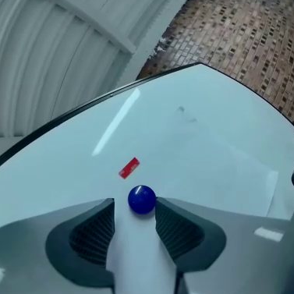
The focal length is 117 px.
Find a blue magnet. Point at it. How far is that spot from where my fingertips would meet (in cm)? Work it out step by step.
Where the fingertips would meet: at (144, 194), depth ≈ 11.0 cm
Blue magnet: at (142, 200), depth ≈ 10.2 cm
Ahead = object depth − fingertip depth = 10.2 − 11.0 = -0.8 cm
Right of the fingertips ≈ -0.2 cm
Down from the fingertips ≈ 0.2 cm
Distance = √(ahead² + right² + down²) = √((-0.8)² + (-0.2)² + 0.2²) = 0.8 cm
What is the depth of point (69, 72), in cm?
109.3
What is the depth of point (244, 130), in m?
0.188
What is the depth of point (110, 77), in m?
1.541
